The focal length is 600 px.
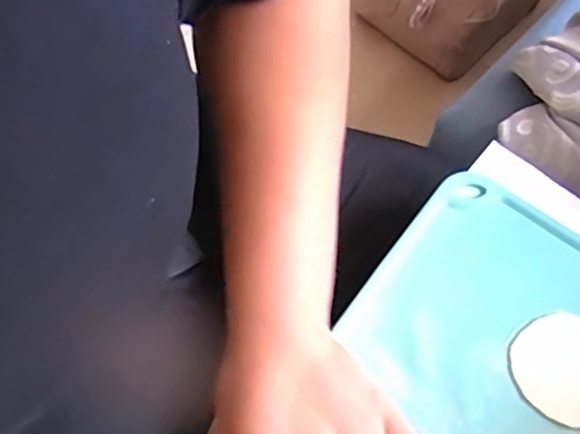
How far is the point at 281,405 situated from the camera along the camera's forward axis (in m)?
0.304

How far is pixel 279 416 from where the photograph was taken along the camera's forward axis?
11.92 inches

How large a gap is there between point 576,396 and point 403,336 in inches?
4.27

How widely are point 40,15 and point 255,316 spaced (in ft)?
0.616

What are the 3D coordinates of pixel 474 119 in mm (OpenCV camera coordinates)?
(211, -112, 686)

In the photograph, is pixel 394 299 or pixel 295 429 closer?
pixel 295 429

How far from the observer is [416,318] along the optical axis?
0.391m

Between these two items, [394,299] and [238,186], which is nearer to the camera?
[238,186]

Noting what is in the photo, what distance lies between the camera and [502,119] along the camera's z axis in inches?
25.27

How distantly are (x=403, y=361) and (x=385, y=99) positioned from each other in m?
0.925

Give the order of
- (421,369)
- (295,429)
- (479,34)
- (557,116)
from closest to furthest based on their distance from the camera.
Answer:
(295,429)
(421,369)
(557,116)
(479,34)

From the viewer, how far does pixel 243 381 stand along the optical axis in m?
0.308

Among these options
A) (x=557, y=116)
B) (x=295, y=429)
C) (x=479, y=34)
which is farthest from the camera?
(x=479, y=34)

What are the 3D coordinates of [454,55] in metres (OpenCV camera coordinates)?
(0.314, -0.308, 1.135)

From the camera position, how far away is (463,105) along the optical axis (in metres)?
0.721

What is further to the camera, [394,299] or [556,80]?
[556,80]

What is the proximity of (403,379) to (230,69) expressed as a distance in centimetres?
21.5

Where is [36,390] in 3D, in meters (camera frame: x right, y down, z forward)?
(-0.081, 0.055, 0.196)

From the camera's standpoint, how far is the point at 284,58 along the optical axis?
0.979 feet

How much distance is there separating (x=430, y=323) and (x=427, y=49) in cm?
90.2

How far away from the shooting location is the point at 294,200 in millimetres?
308

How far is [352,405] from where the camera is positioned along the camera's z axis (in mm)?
315

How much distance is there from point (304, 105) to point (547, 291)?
0.715 feet
